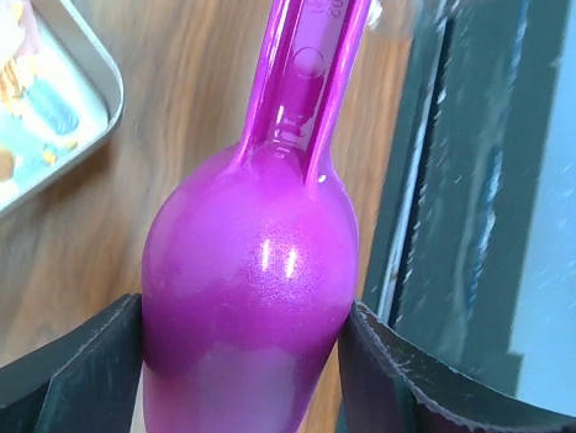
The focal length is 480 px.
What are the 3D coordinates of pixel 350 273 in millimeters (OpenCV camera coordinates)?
(16, 14, 120)

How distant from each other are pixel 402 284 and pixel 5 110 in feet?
0.837

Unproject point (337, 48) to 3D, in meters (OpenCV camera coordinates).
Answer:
(0.011, -0.039, 0.113)

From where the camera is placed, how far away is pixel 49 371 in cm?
8.4

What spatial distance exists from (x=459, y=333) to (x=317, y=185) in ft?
0.909

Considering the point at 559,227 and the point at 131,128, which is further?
the point at 559,227

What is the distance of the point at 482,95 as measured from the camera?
1.189 ft

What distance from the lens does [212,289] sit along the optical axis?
0.106 metres

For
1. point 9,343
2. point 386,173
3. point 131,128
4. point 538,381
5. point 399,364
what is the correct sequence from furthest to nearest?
point 538,381 > point 386,173 > point 131,128 > point 9,343 > point 399,364

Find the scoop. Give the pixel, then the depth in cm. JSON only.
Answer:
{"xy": [259, 243], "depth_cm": 10.6}

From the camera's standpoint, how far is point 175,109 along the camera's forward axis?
256mm

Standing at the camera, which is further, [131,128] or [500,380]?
[500,380]

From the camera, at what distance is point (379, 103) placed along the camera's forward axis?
322 millimetres

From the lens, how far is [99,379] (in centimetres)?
9.4

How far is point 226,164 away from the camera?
4.56 inches

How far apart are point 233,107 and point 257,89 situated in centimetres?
16.0

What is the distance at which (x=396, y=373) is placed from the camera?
0.289 feet

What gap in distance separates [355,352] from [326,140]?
50 mm
